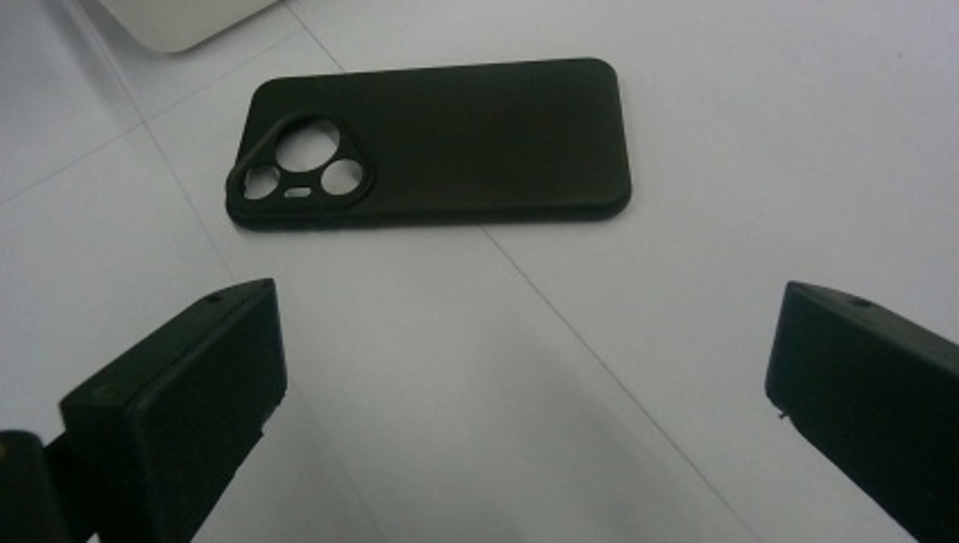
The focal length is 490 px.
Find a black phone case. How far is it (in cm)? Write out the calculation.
Location: (437, 141)
Opposite edges: (240, 151), (625, 137)
Size in the image = sqrt((625 - 240)**2 + (151 - 137)**2) = 385 px
True size ~ 16.2 cm
Depth = focal length * true size / size in the image = 490 * 16.2 / 385 = 20.6 cm
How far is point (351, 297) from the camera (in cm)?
19.1
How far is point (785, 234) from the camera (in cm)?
18.5
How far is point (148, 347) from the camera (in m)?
0.068
